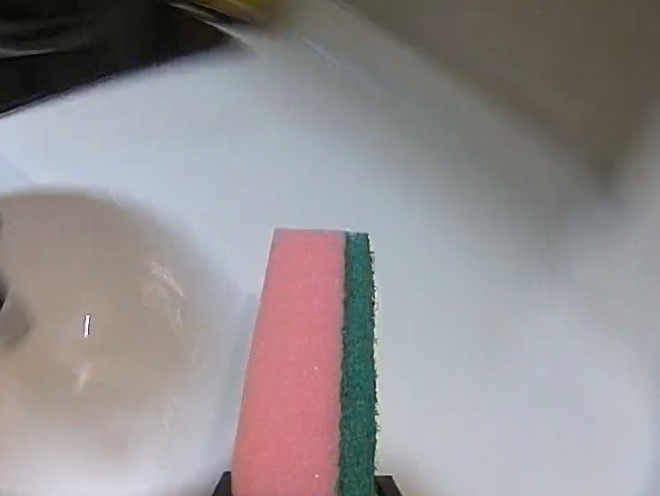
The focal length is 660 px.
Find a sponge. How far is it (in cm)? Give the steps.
Location: (304, 454)
Opposite edges: (237, 432), (376, 437)
Size in pixels = √((376 - 237)² + (437 - 432)²) = 139 px
Actual size ≈ 2.7 cm
Depth = focal length · actual size / size in pixels = 660 · 2.7 / 139 = 12.8 cm
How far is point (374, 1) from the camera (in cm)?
60.3
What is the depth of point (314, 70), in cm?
56.7
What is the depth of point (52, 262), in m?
0.269
